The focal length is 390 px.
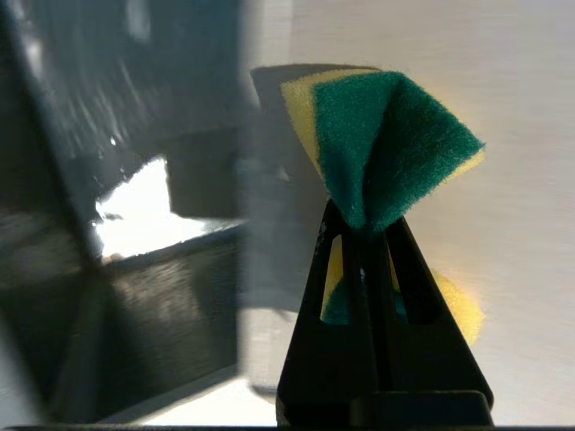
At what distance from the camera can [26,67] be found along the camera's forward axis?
0.344 metres

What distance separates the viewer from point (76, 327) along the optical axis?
0.280m

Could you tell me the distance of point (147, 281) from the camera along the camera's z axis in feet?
1.179

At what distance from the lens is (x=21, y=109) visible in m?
0.326

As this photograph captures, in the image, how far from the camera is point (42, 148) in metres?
0.340

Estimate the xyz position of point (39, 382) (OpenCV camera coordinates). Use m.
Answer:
(-0.120, 0.081, 0.200)

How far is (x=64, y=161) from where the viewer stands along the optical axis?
0.369m

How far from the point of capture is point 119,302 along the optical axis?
33.1 cm

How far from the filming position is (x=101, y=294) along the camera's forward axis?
1.119ft

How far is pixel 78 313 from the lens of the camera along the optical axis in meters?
0.296

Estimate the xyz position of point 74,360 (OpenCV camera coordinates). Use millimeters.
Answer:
(-129, 88, 249)
